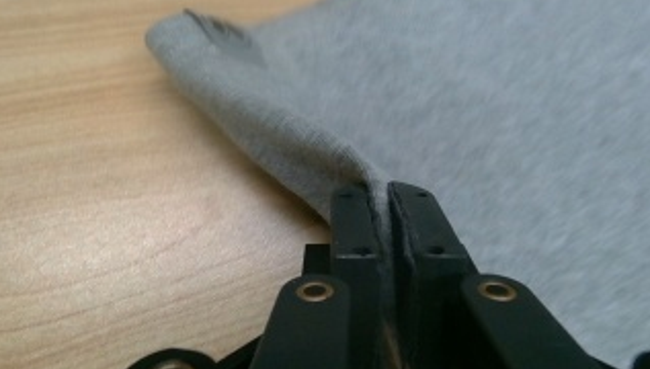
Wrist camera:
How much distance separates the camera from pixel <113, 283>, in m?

0.116 m.

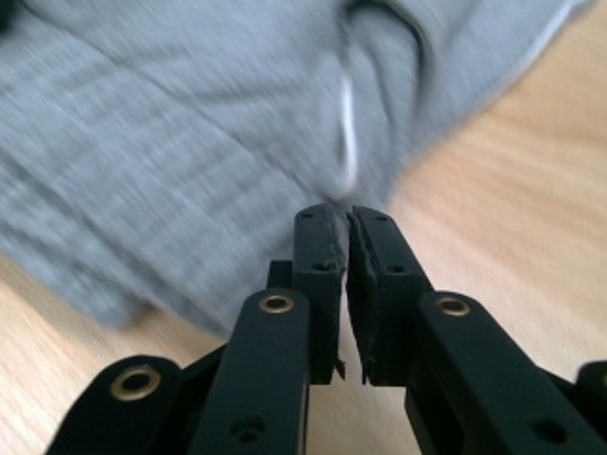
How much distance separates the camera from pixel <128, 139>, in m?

0.107 m.

